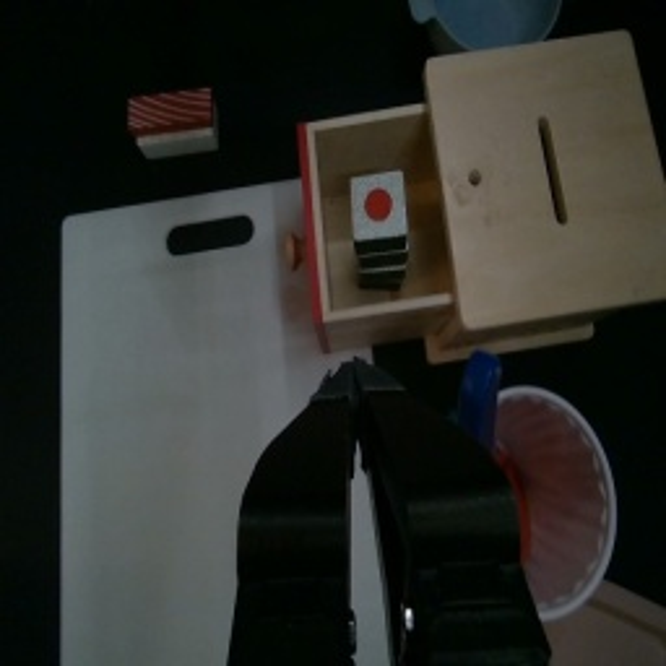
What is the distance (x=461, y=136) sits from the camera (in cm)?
27.2

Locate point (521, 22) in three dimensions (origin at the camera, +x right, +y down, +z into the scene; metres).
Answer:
(0.178, -0.223, 0.384)

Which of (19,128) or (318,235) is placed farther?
(19,128)

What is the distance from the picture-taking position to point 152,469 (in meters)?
0.332

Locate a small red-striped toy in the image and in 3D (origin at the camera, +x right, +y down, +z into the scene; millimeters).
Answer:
(173, 115), at (-139, -139, 345)

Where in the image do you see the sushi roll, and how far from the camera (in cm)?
(378, 225), 27.0 cm

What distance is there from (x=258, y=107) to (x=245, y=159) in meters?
0.040

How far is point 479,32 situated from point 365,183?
0.703 ft

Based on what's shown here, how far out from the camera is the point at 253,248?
358 mm

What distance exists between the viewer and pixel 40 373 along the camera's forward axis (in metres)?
0.340

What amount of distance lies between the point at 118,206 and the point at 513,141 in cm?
32.5

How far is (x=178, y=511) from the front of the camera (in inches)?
12.93

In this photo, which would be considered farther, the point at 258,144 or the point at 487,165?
the point at 258,144

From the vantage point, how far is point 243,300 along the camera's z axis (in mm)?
353

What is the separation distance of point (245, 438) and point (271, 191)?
16.4cm

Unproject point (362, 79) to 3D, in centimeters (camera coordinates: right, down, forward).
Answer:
(2.6, -18.0, 38.2)

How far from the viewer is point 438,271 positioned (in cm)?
35.3

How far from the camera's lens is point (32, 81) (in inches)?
14.57
